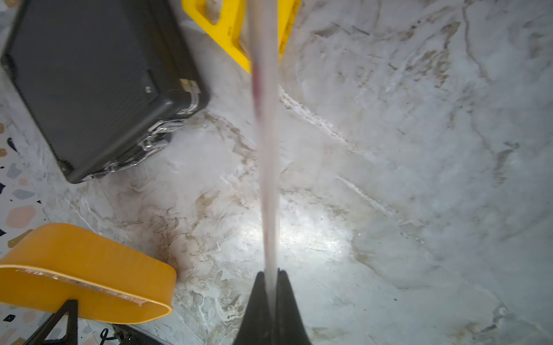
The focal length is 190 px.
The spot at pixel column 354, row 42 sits 17.5 cm from the camera.
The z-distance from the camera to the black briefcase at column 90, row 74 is 23.2 cm.
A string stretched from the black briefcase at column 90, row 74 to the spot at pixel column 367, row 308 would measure 43.6 cm.
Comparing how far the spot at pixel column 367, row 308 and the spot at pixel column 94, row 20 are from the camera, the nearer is the spot at pixel column 94, row 20.
